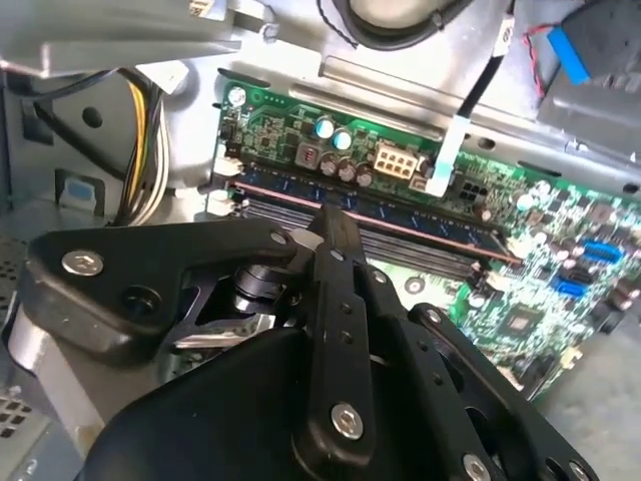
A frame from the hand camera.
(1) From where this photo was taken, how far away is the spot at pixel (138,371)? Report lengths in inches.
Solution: 2.6 inches
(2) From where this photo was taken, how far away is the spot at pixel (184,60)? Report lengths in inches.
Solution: 7.3 inches
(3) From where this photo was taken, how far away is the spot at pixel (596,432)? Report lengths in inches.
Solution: 9.0 inches
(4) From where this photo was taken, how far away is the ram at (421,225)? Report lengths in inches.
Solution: 7.2 inches
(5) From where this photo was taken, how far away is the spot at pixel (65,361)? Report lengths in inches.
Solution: 2.5 inches
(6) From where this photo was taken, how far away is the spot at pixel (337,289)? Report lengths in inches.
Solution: 3.9 inches
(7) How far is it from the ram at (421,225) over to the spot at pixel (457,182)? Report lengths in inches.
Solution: 1.2 inches
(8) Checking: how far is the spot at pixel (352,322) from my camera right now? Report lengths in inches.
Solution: 3.5 inches
